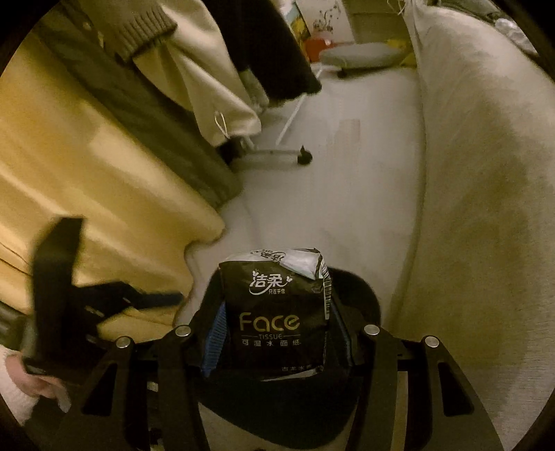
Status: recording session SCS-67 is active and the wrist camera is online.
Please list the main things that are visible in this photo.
The photo shows a gripper holding a black package, a dark round container, a yellow curtain, several garments and a gray fabric-covered surface.
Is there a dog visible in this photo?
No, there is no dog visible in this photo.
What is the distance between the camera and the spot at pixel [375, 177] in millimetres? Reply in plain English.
The camera is 547mm from the spot at pixel [375, 177].
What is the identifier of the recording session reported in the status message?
Session SCS-67
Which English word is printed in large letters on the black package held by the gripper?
Face
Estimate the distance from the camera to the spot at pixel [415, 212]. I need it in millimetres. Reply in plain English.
Depth: 457mm.
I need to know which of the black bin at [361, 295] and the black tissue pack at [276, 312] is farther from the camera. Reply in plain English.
Farther: the black bin
